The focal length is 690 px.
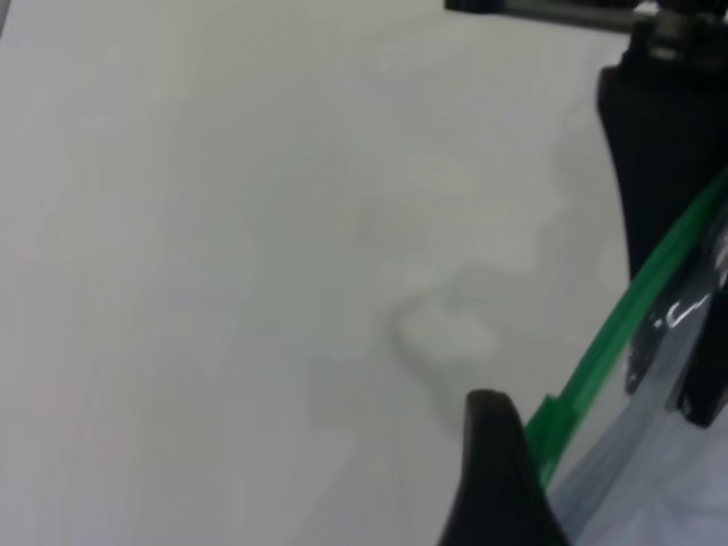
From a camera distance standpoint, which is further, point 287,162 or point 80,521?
point 287,162

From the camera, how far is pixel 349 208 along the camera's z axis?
1.184ft

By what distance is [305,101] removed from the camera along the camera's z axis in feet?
1.336

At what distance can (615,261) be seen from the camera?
31.8 cm

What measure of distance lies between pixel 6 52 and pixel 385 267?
0.334 meters

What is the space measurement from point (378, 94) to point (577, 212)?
5.37 inches

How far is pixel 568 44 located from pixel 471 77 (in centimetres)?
5.6

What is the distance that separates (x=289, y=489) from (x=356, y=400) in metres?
0.046

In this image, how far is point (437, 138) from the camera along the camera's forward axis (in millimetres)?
375

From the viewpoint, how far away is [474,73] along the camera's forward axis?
394 millimetres

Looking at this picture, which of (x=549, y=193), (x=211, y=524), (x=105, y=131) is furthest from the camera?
(x=105, y=131)

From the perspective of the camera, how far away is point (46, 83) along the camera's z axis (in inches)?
18.09

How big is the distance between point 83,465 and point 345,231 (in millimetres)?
163

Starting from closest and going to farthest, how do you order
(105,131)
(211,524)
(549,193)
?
(211,524)
(549,193)
(105,131)

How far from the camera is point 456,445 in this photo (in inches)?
11.30

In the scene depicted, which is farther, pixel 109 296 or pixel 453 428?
pixel 109 296

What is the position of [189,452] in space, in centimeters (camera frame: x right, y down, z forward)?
(-8.0, 7.5, 30.7)

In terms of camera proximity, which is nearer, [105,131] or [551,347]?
[551,347]

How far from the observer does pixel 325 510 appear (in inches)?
11.12

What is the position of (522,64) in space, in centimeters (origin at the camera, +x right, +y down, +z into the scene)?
(8.4, -12.1, 39.0)

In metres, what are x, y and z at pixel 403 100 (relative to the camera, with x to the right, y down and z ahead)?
(0.018, -0.102, 0.393)

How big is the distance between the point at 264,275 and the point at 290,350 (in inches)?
1.82

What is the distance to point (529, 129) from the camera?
1.200 feet
